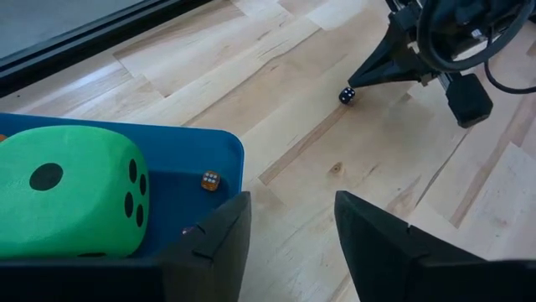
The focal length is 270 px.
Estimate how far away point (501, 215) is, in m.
0.283
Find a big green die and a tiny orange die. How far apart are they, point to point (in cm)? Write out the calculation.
Big green die: pixel (71, 189), depth ≈ 15.7 cm
Tiny orange die: pixel (211, 181), depth ≈ 24.4 cm
Gap across the image ≈ 6.4 cm
Depth gap = 24.4 - 15.7 = 8.7 cm
Distance = sqrt(gap across the image^2 + depth gap^2) = sqrt(6.4^2 + 8.7^2) = 10.8 cm
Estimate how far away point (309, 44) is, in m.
0.358
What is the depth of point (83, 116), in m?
0.268
